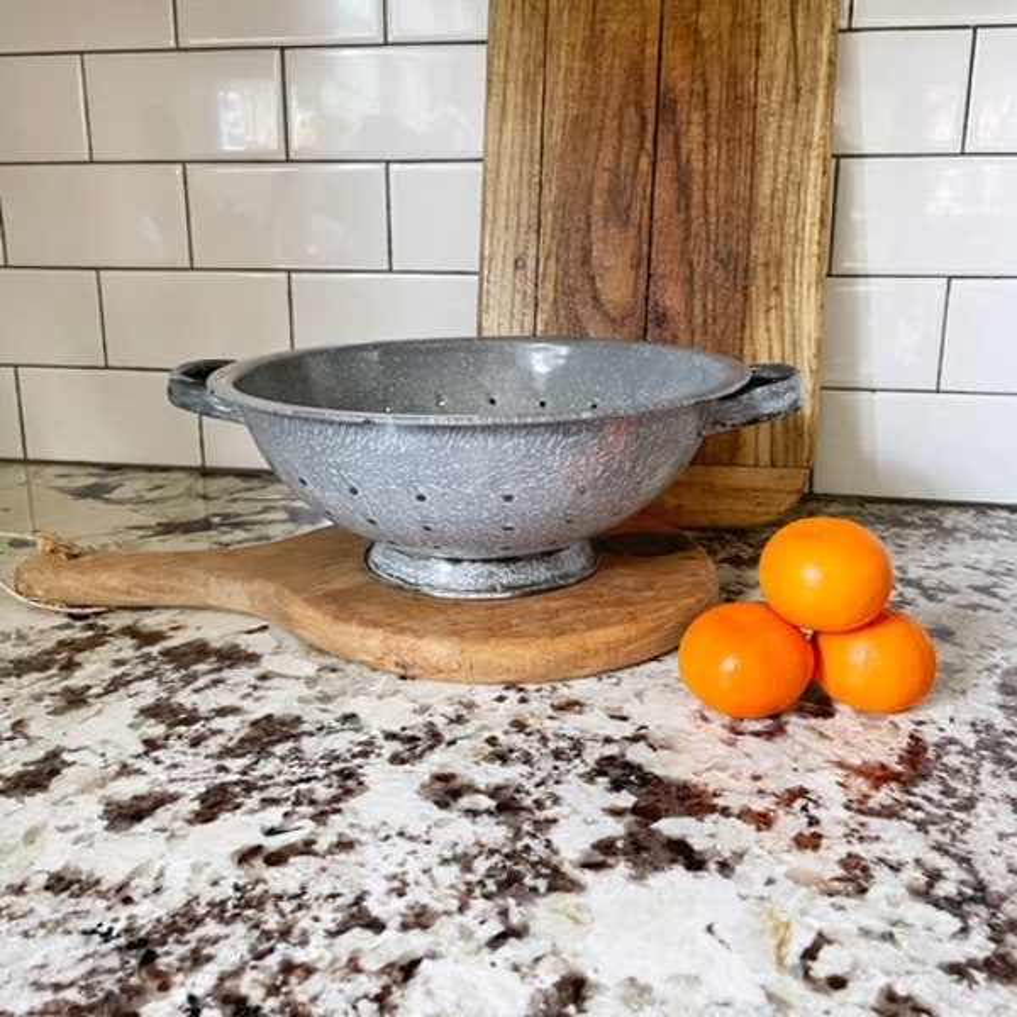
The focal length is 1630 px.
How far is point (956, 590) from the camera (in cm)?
99.6
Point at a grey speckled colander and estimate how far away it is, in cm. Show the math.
Location: (485, 441)
Opposite edges: (180, 405), (800, 400)
Apparent size = √((800 - 180)² + (405 - 400)²) = 620 px
Actual size ≈ 32.7 cm
Depth = focal length × actual size / apparent size = 1630 × 32.7 / 620 = 86.0 cm
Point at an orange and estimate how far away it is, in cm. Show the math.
Location: (744, 660)
Opposite edges: (678, 646), (811, 675)
Apparent size = √((811 - 678)² + (675 - 646)²) = 136 px
Actual size ≈ 6.7 cm
Depth = focal length × actual size / apparent size = 1630 × 6.7 / 136 = 80.3 cm
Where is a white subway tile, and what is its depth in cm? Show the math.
Location: (387, 102)
Opposite edges: (290, 104), (483, 100)
Apparent size = √((483 - 290)² + (104 - 100)²) = 193 px
Actual size ≈ 14.3 cm
Depth = focal length × actual size / apparent size = 1630 × 14.3 / 193 = 120.8 cm
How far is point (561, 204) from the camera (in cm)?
112.9
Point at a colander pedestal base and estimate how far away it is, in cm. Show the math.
Location: (482, 572)
Opposite edges: (373, 572), (594, 570)
Apparent size = √((594 - 373)² + (572 - 570)²) = 221 px
Actual size ≈ 12.3 cm
Depth = focal length × actual size / apparent size = 1630 × 12.3 / 221 = 90.7 cm
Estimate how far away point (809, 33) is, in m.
1.079
